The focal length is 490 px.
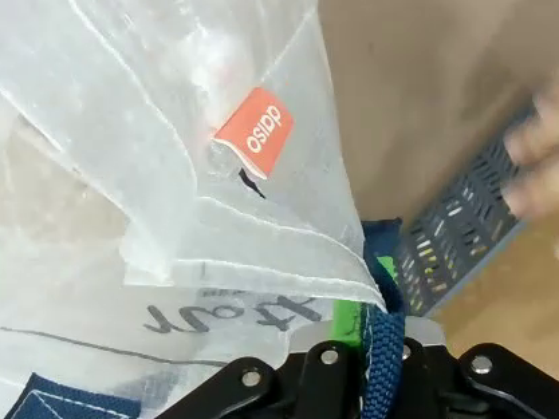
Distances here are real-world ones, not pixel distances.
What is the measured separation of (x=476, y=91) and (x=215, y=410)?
328 mm

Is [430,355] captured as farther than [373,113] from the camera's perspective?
No

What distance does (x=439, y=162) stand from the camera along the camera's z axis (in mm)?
369

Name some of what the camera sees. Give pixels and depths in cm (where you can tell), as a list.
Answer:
- orange tag [255,131]
- navy strap [377,371]: 9.6 cm

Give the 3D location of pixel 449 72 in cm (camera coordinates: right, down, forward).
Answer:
(12.7, -10.3, 34.0)

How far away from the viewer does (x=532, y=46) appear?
12.79 inches

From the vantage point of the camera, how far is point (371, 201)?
15.21 inches

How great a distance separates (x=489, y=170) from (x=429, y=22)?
0.388 feet

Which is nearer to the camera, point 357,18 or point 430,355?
point 430,355

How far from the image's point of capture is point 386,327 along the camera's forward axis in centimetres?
10.7

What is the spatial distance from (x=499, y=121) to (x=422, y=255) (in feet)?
0.404

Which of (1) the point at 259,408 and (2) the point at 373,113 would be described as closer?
(1) the point at 259,408

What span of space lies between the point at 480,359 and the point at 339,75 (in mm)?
288

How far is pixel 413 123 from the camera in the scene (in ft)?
1.176

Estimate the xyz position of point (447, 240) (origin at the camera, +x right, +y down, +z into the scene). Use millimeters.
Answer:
(118, 23, 330)

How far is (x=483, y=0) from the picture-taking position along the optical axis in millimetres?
315

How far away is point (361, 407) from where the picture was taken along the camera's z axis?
9.3 centimetres

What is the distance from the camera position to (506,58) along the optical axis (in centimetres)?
33.1
